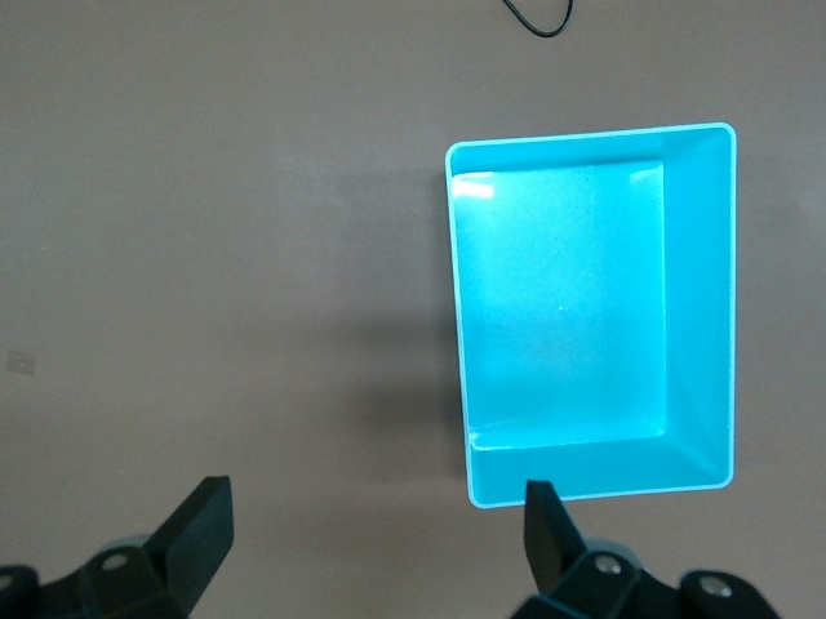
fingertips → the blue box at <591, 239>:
42.6 centimeters
